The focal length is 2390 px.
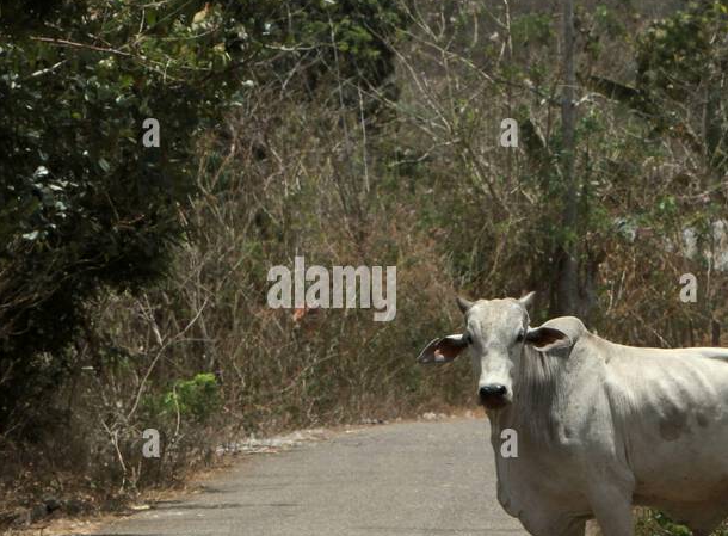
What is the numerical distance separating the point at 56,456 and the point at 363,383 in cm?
1290

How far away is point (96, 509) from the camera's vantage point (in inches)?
959

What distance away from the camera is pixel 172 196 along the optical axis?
23.7 m

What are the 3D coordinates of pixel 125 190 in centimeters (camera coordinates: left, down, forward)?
(233, -76, 2341)

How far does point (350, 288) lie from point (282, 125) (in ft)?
9.90

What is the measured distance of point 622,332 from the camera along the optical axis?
38.1 m

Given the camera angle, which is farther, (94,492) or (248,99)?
(248,99)

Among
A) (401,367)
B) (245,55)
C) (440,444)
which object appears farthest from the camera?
(401,367)

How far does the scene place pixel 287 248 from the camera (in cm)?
3680

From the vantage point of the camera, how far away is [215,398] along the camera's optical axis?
28.7m

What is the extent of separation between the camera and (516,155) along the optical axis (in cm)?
4322

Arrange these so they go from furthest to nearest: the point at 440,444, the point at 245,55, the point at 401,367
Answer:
1. the point at 401,367
2. the point at 440,444
3. the point at 245,55

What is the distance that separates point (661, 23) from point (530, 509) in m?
33.0

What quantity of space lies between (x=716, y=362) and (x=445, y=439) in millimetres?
20025

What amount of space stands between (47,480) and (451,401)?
1648 cm

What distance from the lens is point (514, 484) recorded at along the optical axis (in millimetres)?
13652

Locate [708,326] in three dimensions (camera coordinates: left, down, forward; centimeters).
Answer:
(-483, 82, 3362)

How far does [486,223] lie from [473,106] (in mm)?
2491

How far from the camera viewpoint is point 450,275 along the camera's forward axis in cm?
4151

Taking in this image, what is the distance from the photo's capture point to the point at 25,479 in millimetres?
25192

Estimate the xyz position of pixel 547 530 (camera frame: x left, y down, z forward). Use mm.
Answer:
(-1050, 1504, 13693)

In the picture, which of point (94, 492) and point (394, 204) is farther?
point (394, 204)

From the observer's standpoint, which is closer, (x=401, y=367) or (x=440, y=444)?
(x=440, y=444)
